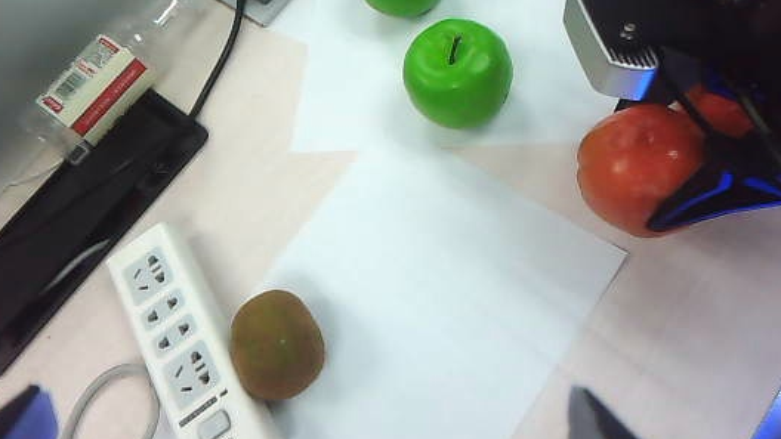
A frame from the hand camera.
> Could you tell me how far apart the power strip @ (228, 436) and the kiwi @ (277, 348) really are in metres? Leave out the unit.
0.065
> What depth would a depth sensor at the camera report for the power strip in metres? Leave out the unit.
0.434
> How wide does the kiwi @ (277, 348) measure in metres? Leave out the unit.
0.059
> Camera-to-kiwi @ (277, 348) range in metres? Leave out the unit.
0.435
